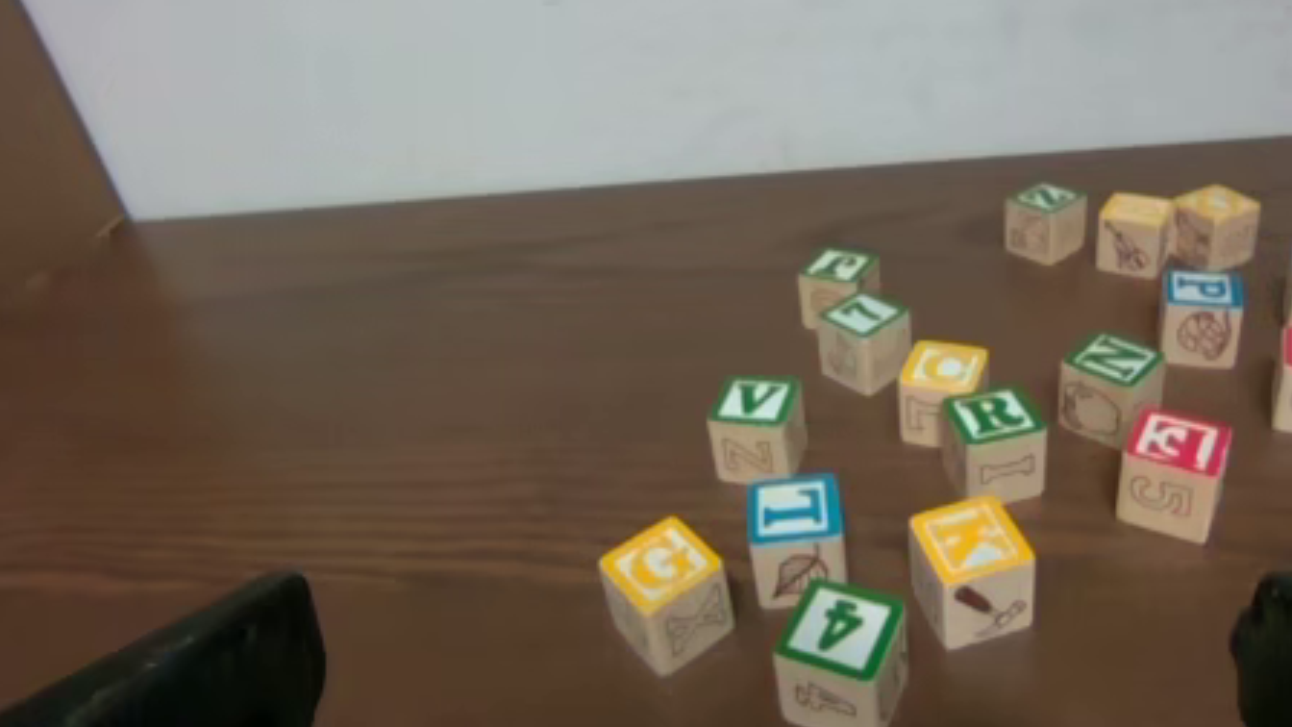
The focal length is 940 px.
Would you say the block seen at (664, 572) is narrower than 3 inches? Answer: Yes.
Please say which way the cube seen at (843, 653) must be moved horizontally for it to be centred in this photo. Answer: left
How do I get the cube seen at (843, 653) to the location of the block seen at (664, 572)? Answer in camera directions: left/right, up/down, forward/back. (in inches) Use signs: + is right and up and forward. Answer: -2.1, 0.5, 1.3
